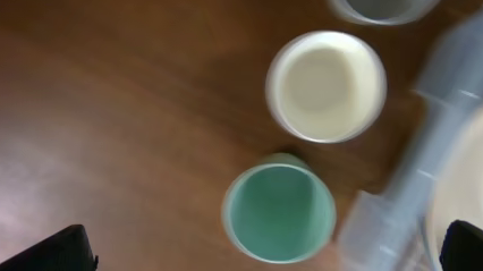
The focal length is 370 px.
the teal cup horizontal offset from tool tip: 0.6 cm to the right.
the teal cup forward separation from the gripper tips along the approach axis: 18.3 cm.
